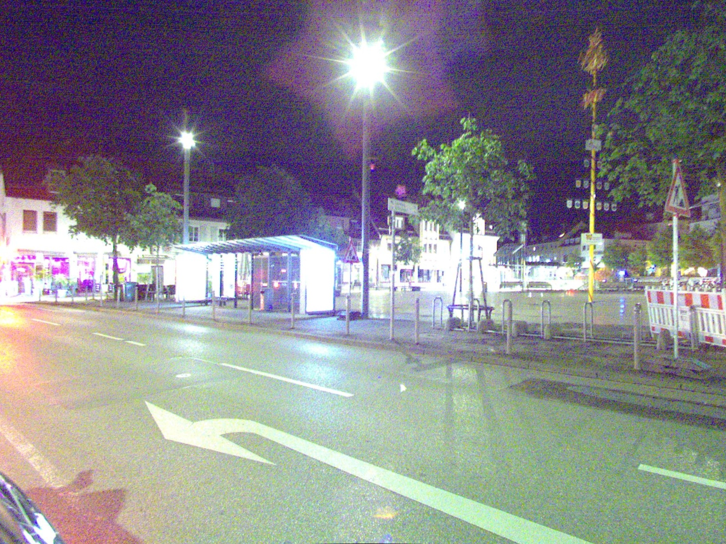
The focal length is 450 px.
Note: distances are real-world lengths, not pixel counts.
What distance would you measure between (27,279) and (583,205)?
3923 cm

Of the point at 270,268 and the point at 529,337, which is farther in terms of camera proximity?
the point at 270,268

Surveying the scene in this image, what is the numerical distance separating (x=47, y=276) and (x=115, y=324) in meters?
25.6

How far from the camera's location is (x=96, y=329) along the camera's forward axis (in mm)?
12703

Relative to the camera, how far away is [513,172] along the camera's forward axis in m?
11.8

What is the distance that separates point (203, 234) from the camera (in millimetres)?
40904

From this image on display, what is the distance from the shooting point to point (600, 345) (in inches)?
343

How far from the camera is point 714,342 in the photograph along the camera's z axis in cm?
788

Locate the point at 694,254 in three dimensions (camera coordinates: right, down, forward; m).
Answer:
(45.20, -2.33, 60.91)

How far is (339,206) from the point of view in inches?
2123

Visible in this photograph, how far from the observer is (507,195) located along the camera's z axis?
469 inches

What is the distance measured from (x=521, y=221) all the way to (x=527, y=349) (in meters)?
5.36

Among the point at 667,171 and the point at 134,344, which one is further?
the point at 134,344

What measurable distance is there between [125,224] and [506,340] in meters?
23.4

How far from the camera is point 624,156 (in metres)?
8.46

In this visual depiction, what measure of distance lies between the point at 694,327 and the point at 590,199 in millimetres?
15999

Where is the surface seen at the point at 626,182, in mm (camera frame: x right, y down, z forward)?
(5325, -1748, 9009)

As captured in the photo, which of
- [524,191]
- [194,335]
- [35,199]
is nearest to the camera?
[194,335]

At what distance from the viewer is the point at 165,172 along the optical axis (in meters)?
42.8

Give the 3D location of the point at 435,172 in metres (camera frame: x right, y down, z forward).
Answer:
(1.80, -2.40, 11.21)

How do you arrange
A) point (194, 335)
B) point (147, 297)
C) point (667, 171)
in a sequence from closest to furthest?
point (667, 171) < point (194, 335) < point (147, 297)

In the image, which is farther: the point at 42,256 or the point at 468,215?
the point at 42,256

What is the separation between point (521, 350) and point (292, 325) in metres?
5.89
